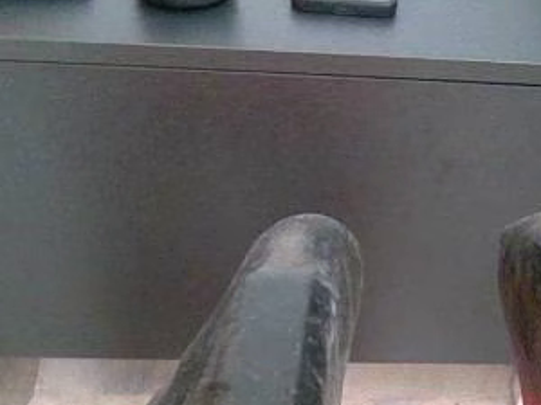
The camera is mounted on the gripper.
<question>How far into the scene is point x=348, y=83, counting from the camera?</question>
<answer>around 50.4 centimetres</answer>
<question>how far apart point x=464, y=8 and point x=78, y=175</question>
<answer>around 31.1 centimetres</answer>
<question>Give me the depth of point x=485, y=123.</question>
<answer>around 51.5 centimetres</answer>
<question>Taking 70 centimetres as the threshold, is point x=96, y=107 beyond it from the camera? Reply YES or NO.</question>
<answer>NO</answer>
